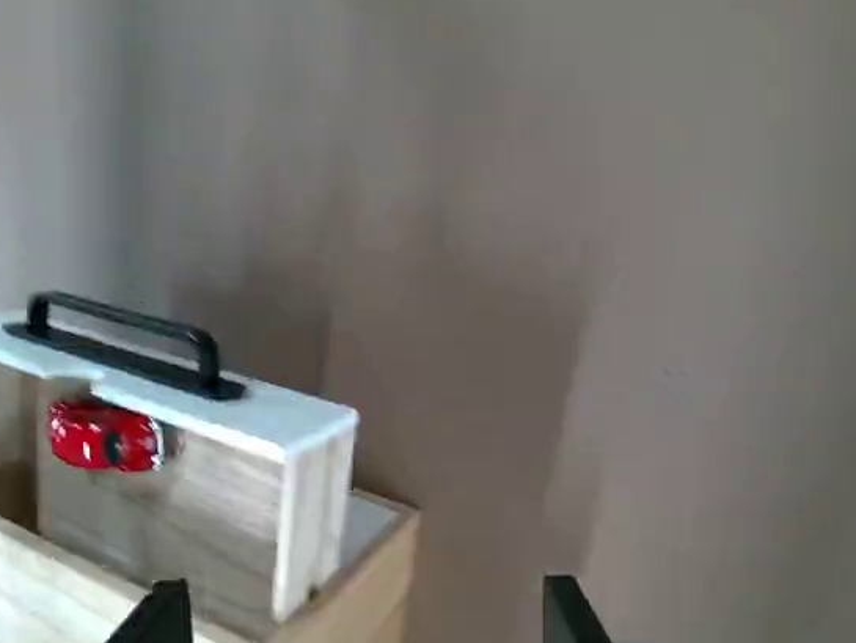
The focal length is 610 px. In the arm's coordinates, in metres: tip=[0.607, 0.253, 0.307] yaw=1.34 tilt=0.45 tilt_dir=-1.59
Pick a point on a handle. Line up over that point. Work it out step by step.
Handle: at (206, 381)
Spot straight below the gripper: (580, 364)
Gap right in the picture ~ -0.194 m
Gap up in the picture ~ 0.005 m (measured in the arm's xy plane; from this camera angle, the point appears below the landing spot)
Picture right, in the arm's axes = (cos(yaw), sin(yaw)) = (cos(1.34), sin(1.34)) = (0.229, 0.973)
Picture up, in the arm's axes = (-sin(yaw), cos(yaw)) = (-0.973, 0.229)
Move = gap right * picture right + gap up * picture up = -0.194 * (0.229, 0.973) + 0.005 * (-0.973, 0.229) = (-0.049, -0.188) m
Goal = tip + move = (0.607, 0.253) + (-0.049, -0.188) = (0.558, 0.065) m
Distance to move = sqrt((-0.049)**2 + (-0.188)**2) = 0.194 m
Lined up to begin with (within 0.02 m)? 0.194 >= 0.02, so no
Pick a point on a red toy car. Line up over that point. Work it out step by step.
Red toy car: at (95, 436)
Spot straight below the gripper: (580, 364)
Gap right in the picture ~ -0.297 m
Gap up in the picture ~ -0.043 m
Picture right, in the arm's axes = (cos(yaw), sin(yaw)) = (cos(1.34), sin(1.34)) = (0.229, 0.973)
Picture up, in the arm's axes = (-sin(yaw), cos(yaw)) = (-0.973, 0.229)
Move = gap right * picture right + gap up * picture up = -0.297 * (0.229, 0.973) + (-0.043) * (-0.973, 0.229) = (-0.026, -0.299) m
Goal = tip + move = (0.607, 0.253) + (-0.026, -0.299) = (0.581, -0.046) m
Distance to move = sqrt((-0.026)**2 + (-0.299)**2) = 0.300 m
Lined up to begin with (within 0.02 m)? 0.300 >= 0.02, so no
